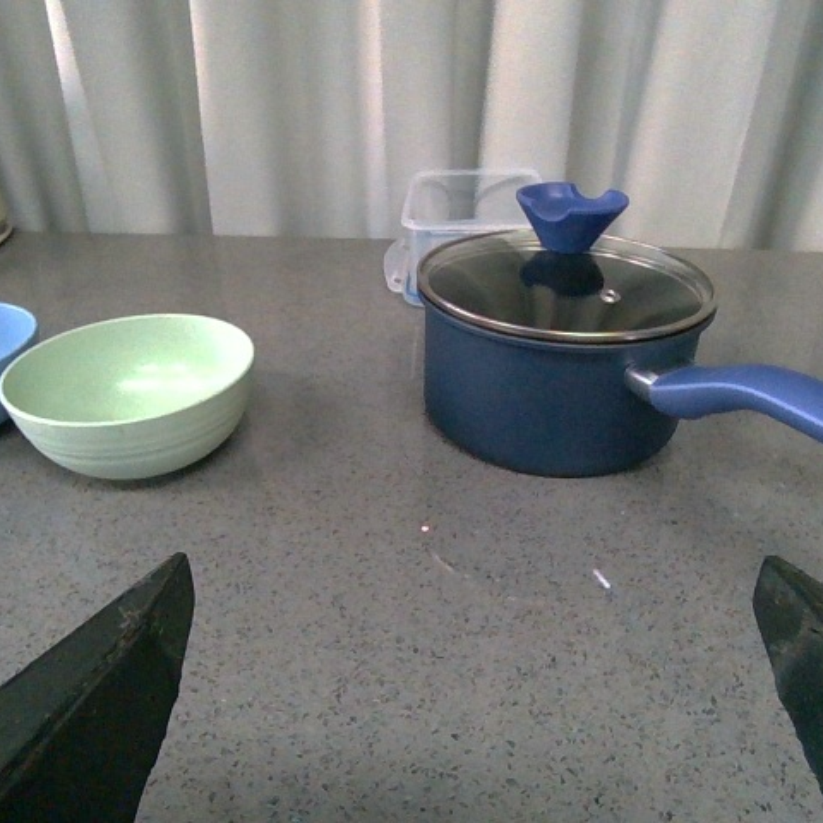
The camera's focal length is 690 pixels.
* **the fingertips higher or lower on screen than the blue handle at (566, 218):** lower
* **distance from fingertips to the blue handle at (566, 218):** 304 millimeters
